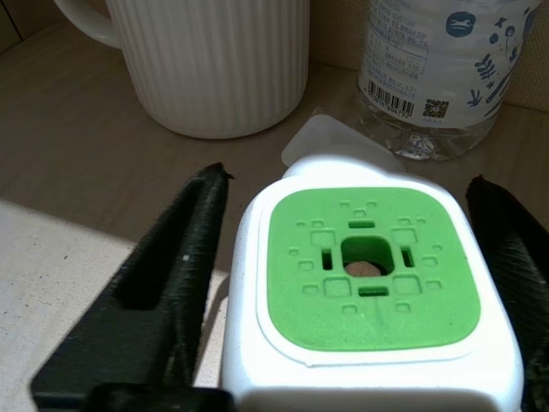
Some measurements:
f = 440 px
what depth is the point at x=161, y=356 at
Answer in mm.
72 mm
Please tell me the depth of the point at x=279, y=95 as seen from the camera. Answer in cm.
24 cm
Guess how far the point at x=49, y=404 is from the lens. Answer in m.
0.06 m
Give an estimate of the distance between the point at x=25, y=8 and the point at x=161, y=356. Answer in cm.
33 cm
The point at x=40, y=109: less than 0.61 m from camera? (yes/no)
yes
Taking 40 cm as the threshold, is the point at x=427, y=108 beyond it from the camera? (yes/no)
no
